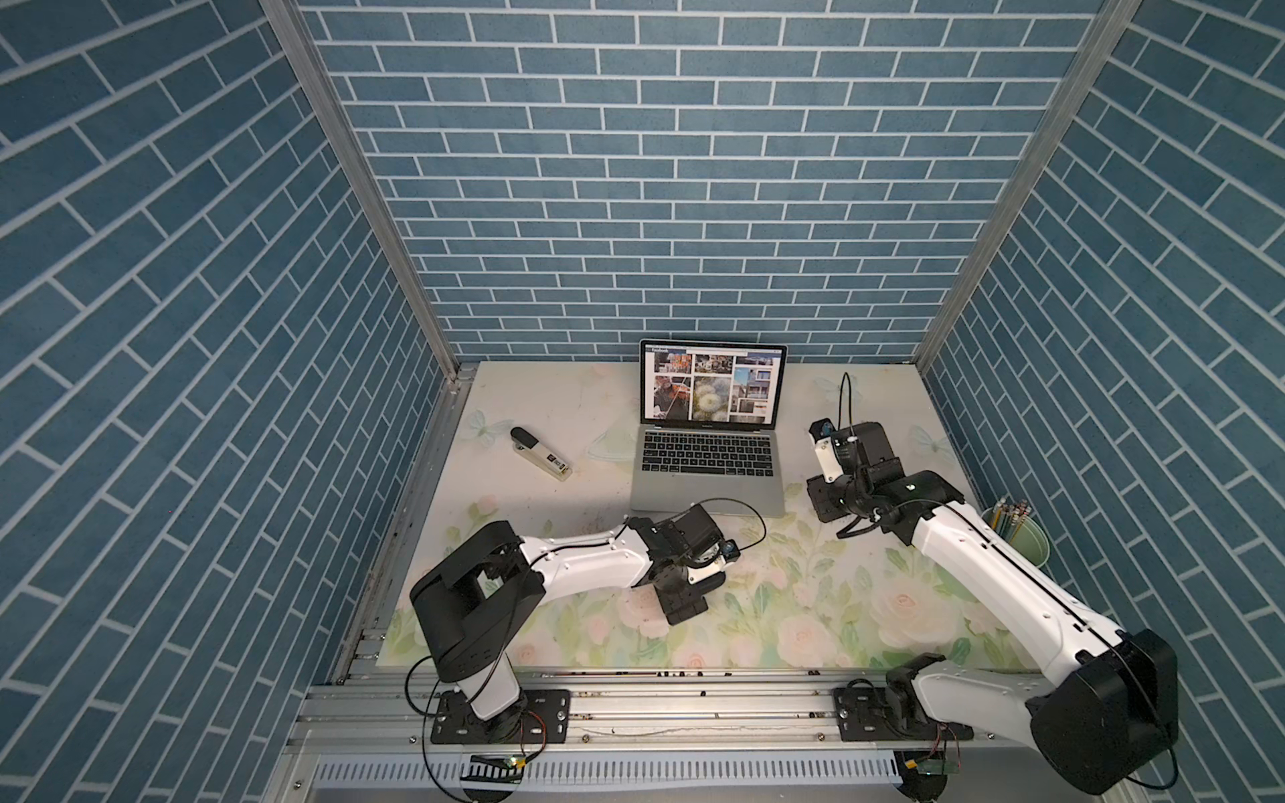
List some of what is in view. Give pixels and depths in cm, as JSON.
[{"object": "grey black handheld remote", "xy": [525, 443], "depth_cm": 102.3}, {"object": "silver open laptop", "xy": [732, 390], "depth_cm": 104.7}]
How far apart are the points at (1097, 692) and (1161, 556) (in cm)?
43.0
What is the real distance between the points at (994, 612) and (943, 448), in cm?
67.4
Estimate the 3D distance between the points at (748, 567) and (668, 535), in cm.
27.7
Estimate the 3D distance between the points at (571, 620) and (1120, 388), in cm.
92.7
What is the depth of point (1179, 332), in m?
0.64
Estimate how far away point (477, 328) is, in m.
1.18
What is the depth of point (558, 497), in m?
1.00
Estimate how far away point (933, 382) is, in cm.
123.4
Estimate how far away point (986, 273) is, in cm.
102.6
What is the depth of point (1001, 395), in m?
0.98
